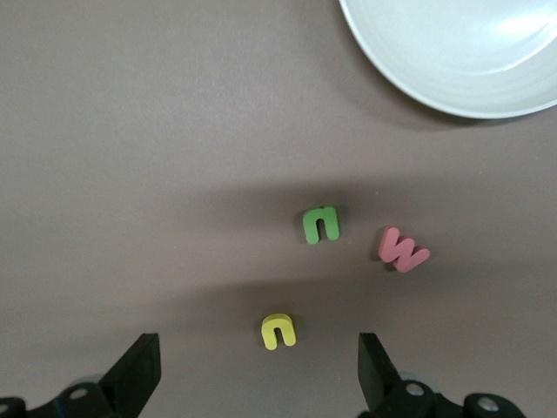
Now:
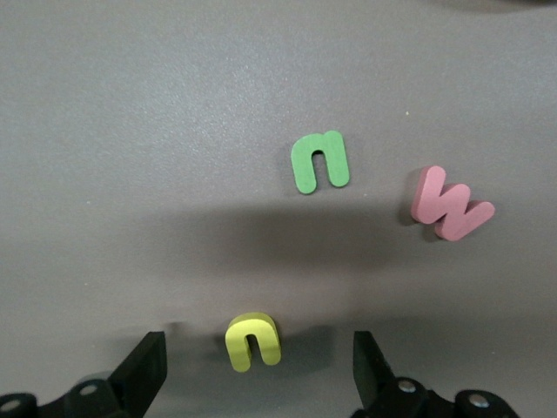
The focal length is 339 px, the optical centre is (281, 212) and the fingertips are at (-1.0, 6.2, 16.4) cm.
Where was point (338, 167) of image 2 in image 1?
[332, 228]
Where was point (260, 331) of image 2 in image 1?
[283, 326]
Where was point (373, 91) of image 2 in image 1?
[355, 179]
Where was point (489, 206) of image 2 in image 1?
[426, 251]
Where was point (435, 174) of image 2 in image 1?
[393, 232]
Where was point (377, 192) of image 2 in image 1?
[356, 240]
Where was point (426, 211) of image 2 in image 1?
[386, 254]
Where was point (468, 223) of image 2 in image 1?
[413, 261]
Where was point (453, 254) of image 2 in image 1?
[404, 279]
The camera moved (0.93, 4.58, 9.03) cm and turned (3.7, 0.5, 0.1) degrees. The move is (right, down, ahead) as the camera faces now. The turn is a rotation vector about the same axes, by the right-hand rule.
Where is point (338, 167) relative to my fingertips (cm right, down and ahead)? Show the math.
Match in image 1: (332, 228)
Lens distortion: small
Without the rotation = (332, 228) rotated by (-3.7, -0.5, -0.1) degrees = (329, 250)
Disparity in y = 250 - 167 = 83 px
Pixels from centre = 250 - 212 = 38 px
Depth = (focal length * move down - pixels from centre * move ahead) / disparity = (339 * 4.58 - 38 * 9.03) / 83 = (1552.62 - 343.14) / 83 = 1209.48 / 83 = 14.6 cm
Right of the camera = (x - centre x) * depth / focal length = (338 - 281) * 14.6 / 339 = 2.5 cm
Down from the camera = (y - centre y) * depth / focal length = (167 - 212) * 14.6 / 339 = -1.9 cm
Offset = (right, down, depth) - fingertips = (2.5, -1.9, 14.6) - (-1.0, 6.2, 16.4) = (3.5, -8.1, -1.8) cm
Between the fingers? no
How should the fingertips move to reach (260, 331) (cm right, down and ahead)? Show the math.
Match in image 1: (283, 326)
Lens distortion: small
Without the rotation = (283, 326) rotated by (-3.7, -0.5, -0.1) degrees = (280, 351)
Disparity in x = 280 - 260 = 20 px
Pixels from centre = 280 - 281 = -1 px
Depth = (focal length * move right - pixels from centre * move ahead) / disparity = (339 * 0.93 - (-1) * 9.03) / 20 = (315.27 - (-9.03)) / 20 = 324.3 / 20 = 16.2 cm
Right of the camera = (x - centre x) * depth / focal length = (260 - 281) * 16.2 / 339 = -1.0 cm
Down from the camera = (y - centre y) * depth / focal length = (331 - 212) * 16.2 / 339 = 5.7 cm
Offset = (right, down, depth) - fingertips = (-1.0, 5.7, 16.2) - (-1.0, 6.2, 16.4) = (0.0, -0.5, -0.2) cm
Between the fingers? yes
